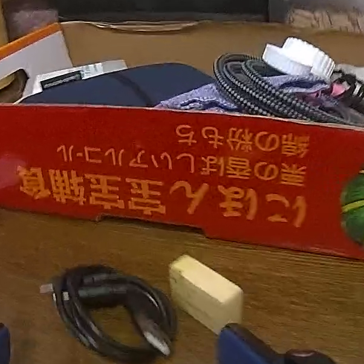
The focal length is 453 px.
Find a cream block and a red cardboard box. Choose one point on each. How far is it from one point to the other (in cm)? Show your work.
Cream block: pixel (203, 294), depth ≈ 16.9 cm
Red cardboard box: pixel (196, 191), depth ≈ 21.0 cm
Gap across the image ≈ 4.2 cm
Depth gap = 21.0 − 16.9 = 4.1 cm
Total distance = √(gap across the image² + depth gap²) = √(4.2² + 4.1²) = 5.9 cm
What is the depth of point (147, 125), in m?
0.20
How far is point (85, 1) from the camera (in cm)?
49.9
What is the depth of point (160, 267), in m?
0.21
